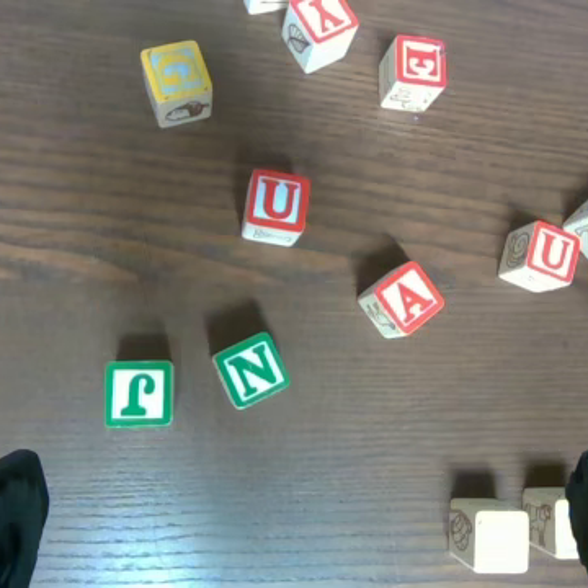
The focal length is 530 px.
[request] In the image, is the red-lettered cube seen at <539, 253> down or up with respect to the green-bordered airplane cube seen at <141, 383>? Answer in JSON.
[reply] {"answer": "up"}
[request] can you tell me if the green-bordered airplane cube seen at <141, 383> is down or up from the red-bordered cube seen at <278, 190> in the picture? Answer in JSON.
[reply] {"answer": "down"}
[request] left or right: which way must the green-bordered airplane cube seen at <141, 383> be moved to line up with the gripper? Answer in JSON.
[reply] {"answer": "right"}
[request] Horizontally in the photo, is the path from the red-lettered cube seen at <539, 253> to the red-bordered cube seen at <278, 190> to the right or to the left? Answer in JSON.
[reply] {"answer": "left"}
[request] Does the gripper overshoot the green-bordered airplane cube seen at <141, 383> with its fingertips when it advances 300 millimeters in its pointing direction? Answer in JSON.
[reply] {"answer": true}
